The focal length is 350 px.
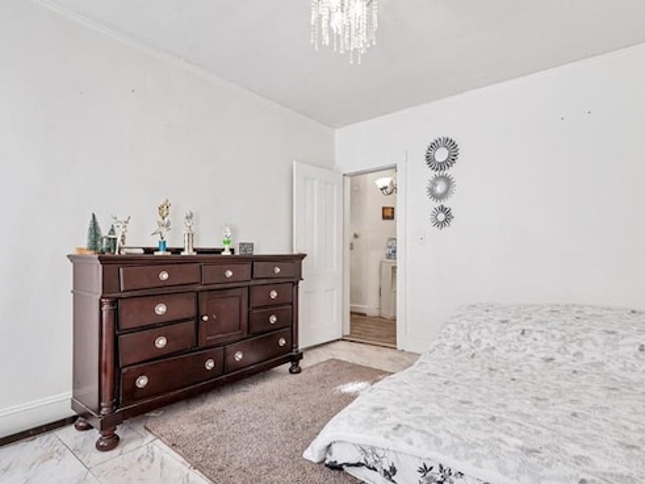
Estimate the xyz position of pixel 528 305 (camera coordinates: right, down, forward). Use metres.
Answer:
(1.60, 0.49, 2.60)

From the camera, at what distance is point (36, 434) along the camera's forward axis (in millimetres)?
2024

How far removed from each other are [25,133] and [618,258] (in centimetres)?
400

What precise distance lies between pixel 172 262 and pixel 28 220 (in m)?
0.83

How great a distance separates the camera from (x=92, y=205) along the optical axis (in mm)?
2346

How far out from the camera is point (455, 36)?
7.99 feet

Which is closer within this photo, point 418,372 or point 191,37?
point 418,372

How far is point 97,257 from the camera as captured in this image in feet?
6.12

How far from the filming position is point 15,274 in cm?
205

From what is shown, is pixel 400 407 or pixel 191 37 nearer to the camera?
pixel 400 407

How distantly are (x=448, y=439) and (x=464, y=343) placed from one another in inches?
49.7

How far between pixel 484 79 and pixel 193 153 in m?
2.57

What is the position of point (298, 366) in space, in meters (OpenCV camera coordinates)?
(-0.20, 1.09, 3.01)

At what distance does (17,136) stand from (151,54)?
109 centimetres

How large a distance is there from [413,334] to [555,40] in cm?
276

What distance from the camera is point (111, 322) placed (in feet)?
6.20

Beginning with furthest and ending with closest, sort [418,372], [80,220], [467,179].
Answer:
[467,179] > [80,220] > [418,372]

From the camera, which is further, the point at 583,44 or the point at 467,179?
the point at 467,179

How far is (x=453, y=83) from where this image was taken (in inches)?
123

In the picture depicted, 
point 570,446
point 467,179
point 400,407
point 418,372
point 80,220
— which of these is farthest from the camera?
point 467,179

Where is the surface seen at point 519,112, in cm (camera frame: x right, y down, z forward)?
(173, -112, 299)

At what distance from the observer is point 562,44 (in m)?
2.50

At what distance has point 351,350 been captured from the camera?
3.74 metres
